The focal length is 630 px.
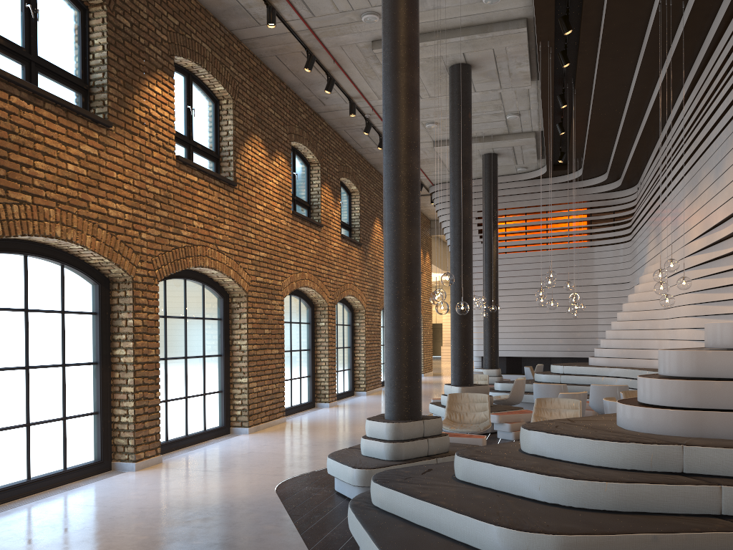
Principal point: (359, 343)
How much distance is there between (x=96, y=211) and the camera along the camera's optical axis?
6689 millimetres

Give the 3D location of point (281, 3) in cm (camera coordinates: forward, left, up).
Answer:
(870, 107, 469)

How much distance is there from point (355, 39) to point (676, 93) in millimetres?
5220

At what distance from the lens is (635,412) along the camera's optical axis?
409 centimetres

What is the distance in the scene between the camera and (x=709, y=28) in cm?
800

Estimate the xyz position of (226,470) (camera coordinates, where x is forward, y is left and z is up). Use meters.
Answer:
(7.31, 1.54, -1.47)

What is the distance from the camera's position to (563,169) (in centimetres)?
1694

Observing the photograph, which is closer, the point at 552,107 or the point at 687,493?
the point at 687,493

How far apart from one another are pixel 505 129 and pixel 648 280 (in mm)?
4701

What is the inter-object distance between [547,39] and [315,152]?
5.13 m

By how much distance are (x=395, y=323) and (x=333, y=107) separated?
26.1 ft

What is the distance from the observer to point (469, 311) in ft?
34.2

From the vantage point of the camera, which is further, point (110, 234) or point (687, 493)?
point (110, 234)

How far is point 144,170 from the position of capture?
748 cm

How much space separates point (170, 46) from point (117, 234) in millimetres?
2745

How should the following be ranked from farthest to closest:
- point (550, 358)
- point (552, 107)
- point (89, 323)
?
point (550, 358) > point (552, 107) > point (89, 323)

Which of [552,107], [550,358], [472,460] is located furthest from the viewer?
[550,358]

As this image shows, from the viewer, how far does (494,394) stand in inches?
513

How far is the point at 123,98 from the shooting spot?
7140 millimetres

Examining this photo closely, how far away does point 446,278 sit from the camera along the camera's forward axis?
7.59 m

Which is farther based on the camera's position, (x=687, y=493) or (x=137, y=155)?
(x=137, y=155)

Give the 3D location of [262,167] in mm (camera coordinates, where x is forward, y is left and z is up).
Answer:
(10530, 1615, 2925)

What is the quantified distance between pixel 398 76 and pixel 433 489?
411 centimetres
